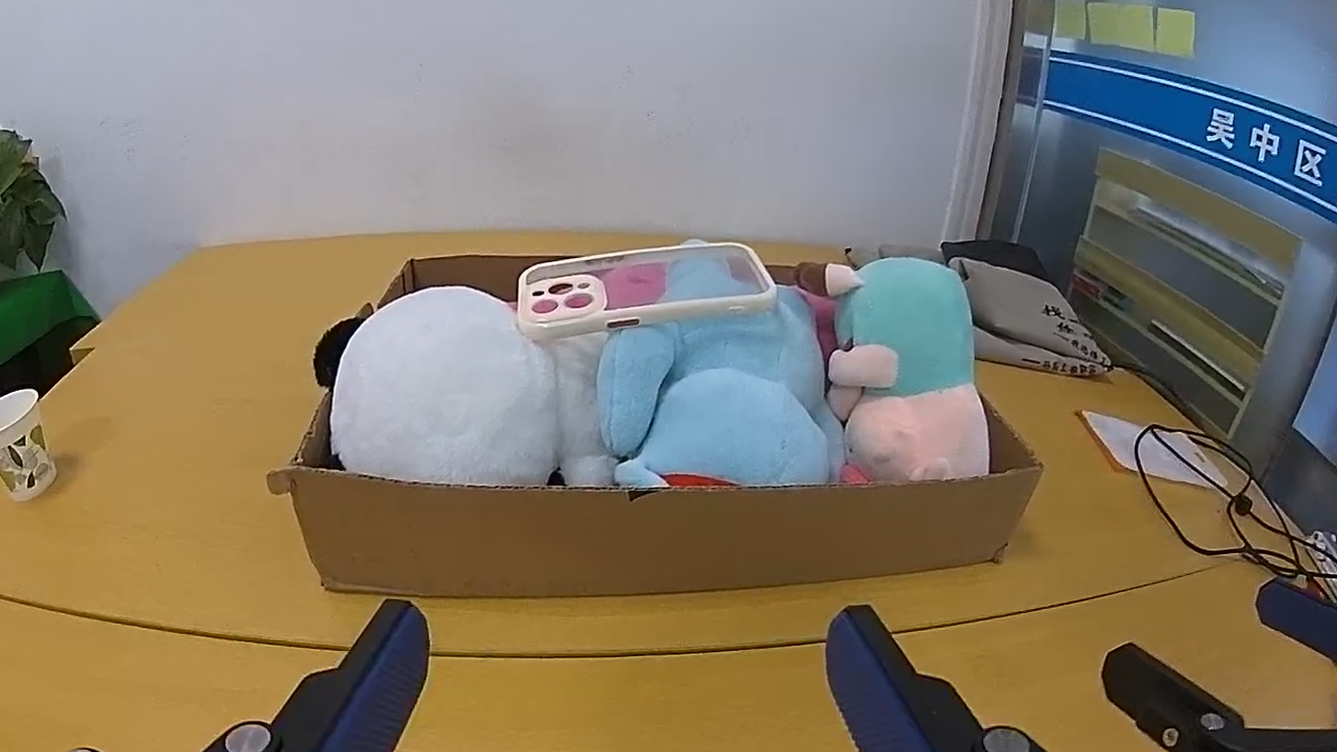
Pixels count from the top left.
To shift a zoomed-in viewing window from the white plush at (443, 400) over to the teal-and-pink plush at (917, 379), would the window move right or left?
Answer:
right
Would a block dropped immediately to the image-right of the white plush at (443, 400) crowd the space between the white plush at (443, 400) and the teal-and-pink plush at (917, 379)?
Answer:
yes
